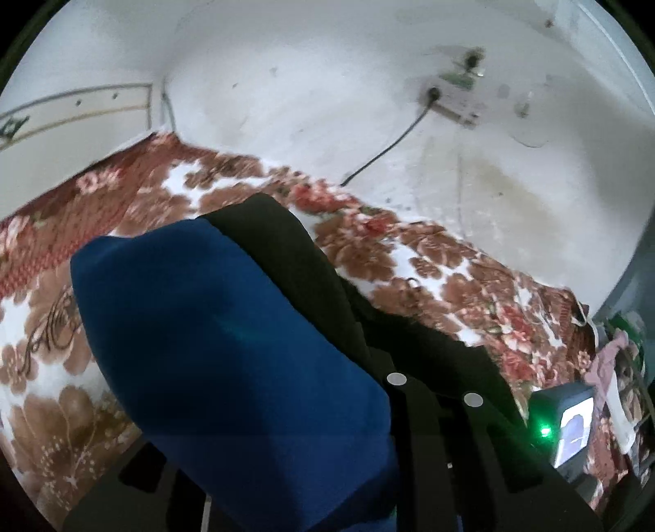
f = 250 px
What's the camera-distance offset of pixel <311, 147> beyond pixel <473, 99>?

about 19.4 cm

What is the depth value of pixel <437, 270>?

about 60.0 cm

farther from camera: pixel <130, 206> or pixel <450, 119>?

pixel <450, 119>

